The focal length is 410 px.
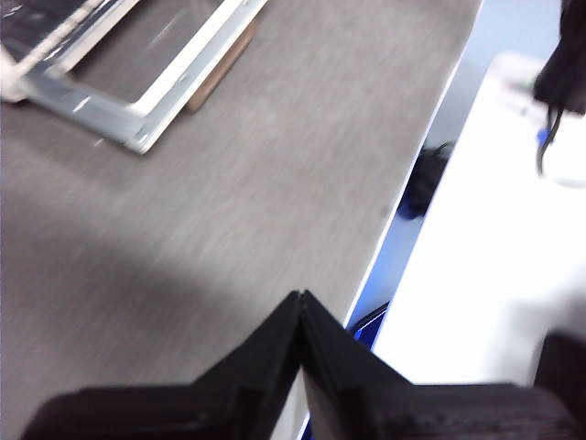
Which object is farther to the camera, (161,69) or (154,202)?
(161,69)

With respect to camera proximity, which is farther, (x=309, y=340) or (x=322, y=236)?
(x=322, y=236)

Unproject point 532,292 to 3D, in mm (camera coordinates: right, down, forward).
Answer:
(200, 62, 360)

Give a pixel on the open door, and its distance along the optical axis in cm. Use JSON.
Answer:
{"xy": [197, 63], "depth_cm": 41.9}

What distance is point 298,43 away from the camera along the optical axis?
0.49 meters

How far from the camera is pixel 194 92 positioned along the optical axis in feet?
1.36

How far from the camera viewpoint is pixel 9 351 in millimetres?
337

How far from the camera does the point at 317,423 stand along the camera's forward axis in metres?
0.10

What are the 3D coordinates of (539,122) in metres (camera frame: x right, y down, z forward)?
(0.250, -0.102, 0.436)

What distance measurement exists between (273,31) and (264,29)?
11 mm

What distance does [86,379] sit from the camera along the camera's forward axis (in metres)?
0.33

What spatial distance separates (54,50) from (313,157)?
0.950 ft

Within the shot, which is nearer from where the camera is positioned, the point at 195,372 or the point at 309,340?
the point at 309,340

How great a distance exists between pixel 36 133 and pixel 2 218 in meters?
0.10

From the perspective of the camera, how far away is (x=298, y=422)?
316 millimetres

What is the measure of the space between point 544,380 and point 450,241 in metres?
0.13

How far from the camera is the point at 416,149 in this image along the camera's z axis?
42.6 cm

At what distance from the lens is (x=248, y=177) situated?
40.9cm
